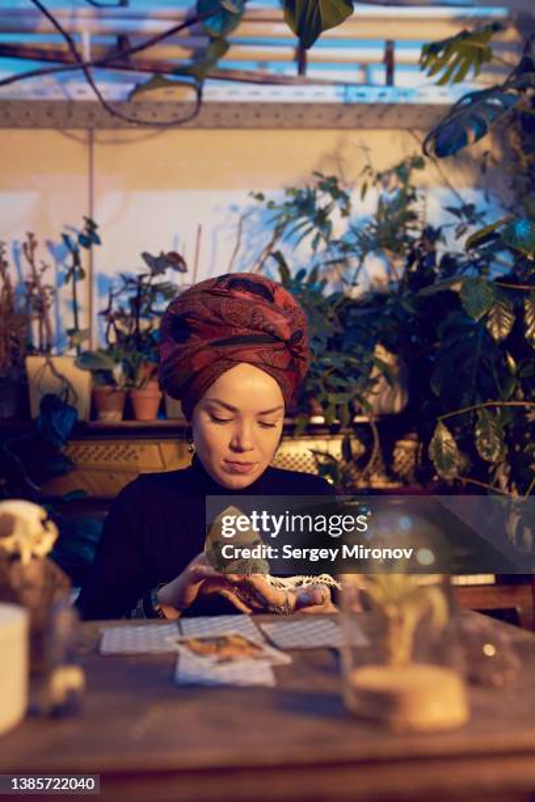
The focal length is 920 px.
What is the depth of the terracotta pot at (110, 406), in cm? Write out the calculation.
Endpoints: (108, 385), (108, 423)
Real span ≈ 13.1 cm
Apparent span = 423 - 385 = 38 px
Distance from the camera = focal length × real span / apparent span = 920 × 13.1 / 38 = 317.2 cm
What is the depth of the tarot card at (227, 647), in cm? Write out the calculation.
Endpoints: (178, 653), (286, 654)
Real span ≈ 13.4 cm
Apparent span = √((286 - 178)² + (654 - 653)²) = 108 px
Distance from the camera = focal length × real span / apparent span = 920 × 13.4 / 108 = 114.1 cm
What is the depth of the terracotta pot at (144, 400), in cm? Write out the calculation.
Endpoints: (148, 381), (148, 421)
Real span ≈ 14.3 cm
Apparent span = 421 - 381 = 40 px
Distance from the camera = focal length × real span / apparent span = 920 × 14.3 / 40 = 328.9 cm
